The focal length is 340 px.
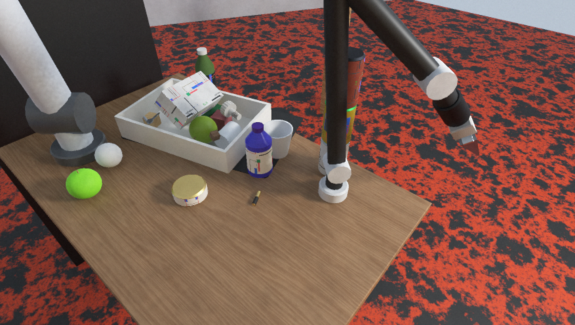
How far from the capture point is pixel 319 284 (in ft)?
2.238

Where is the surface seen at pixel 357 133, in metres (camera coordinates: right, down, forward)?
(0.495, -0.203, 2.376)

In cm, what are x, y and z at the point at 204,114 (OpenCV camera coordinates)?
(-25.9, -15.1, 105.0)

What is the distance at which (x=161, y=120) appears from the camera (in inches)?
42.93

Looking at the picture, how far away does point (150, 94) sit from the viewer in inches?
42.28

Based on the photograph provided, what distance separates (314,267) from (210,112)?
23.33 inches

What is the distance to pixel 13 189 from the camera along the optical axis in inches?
76.32

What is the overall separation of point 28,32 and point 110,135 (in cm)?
37.5

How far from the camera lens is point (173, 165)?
3.083 ft

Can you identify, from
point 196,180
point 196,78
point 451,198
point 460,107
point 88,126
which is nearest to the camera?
point 460,107

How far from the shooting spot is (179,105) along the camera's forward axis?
917 millimetres

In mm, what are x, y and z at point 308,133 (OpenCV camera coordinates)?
(146, -203, 2369)

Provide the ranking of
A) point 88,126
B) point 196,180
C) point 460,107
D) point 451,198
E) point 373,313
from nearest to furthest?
point 460,107, point 196,180, point 88,126, point 373,313, point 451,198

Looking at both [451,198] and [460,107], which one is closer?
[460,107]

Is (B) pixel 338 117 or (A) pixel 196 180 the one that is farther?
(A) pixel 196 180

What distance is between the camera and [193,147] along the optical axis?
0.911 m

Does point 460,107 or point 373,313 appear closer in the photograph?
point 460,107

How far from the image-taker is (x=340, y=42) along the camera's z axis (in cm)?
57.7

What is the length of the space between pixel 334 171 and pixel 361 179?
165 millimetres

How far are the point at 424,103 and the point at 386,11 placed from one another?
235.5 cm

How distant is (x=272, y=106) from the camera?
262.4 centimetres

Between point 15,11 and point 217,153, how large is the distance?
0.504 m

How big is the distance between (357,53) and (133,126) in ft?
2.174
